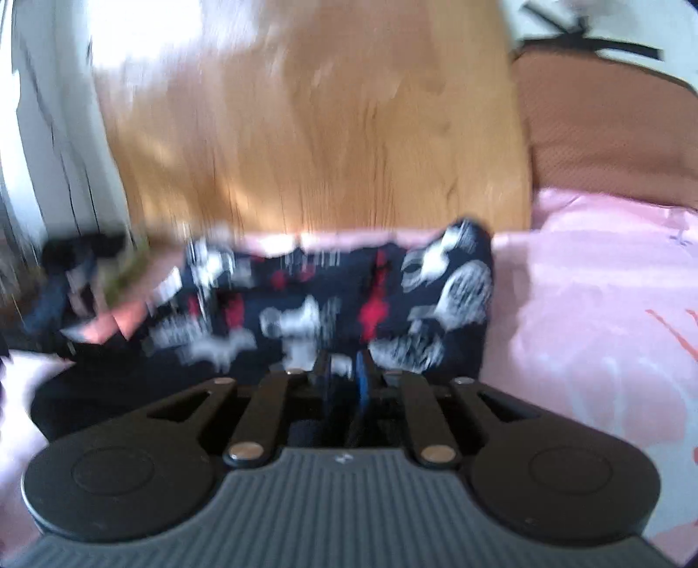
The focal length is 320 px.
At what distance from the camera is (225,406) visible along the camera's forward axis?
7.2 centimetres

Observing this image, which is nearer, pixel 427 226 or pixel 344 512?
pixel 344 512

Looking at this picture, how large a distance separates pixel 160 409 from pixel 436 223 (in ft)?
1.124

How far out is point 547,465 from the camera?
0.149 ft

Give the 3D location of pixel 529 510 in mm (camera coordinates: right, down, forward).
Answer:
(31, 38, 36)

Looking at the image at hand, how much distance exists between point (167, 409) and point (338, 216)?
1.125ft

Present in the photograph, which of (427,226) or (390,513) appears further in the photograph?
(427,226)

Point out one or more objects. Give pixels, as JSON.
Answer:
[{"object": "brown cushion", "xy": [602, 131]}, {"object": "garment", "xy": [314, 306]}]

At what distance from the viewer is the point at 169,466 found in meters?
0.047

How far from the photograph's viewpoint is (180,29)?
0.304 meters

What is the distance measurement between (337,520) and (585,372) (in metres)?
0.193

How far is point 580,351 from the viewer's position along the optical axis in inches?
6.61

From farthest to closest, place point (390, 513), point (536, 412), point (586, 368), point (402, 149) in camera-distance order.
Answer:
1. point (402, 149)
2. point (586, 368)
3. point (536, 412)
4. point (390, 513)

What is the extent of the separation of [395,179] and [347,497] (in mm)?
341

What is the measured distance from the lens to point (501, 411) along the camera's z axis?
6.7cm

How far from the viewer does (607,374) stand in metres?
0.145

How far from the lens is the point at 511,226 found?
31.0 centimetres

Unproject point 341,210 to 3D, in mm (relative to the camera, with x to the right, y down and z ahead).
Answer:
(-2, -87, 382)
